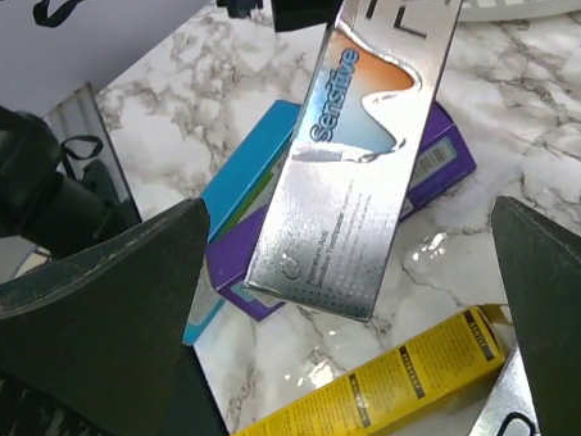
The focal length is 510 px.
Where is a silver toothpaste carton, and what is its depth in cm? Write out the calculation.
Location: (326, 240)
Opposite edges: (314, 75), (429, 112)
Size in the image = √((429 - 314)² + (112 - 75)²) = 121 px
True size ≈ 4.7 cm
Distance from the camera = focal length × true size / size in the image = 510 × 4.7 / 121 = 19.8 cm
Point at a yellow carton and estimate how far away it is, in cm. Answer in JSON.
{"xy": [457, 353], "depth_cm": 24.2}
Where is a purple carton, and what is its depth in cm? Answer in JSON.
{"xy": [445, 160], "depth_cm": 32.9}
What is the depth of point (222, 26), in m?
0.628
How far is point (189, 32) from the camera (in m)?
0.656
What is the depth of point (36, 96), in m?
0.667
